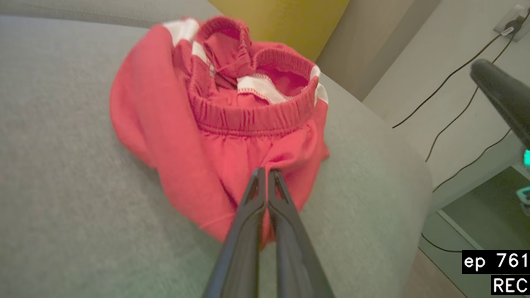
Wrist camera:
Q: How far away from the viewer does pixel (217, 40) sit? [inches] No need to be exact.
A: 7 in
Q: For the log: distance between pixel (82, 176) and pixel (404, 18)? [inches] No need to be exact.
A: 38 in
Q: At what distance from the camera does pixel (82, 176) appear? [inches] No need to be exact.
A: 4 in
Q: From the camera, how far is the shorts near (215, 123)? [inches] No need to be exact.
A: 5 in
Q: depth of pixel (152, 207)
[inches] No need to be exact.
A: 5 in
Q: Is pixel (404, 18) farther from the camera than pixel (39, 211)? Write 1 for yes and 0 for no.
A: 1
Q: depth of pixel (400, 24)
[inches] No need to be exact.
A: 27 in
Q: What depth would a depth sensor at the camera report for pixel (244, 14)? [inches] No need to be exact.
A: 24 in
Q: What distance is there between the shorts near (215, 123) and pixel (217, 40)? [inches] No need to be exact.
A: 4 in
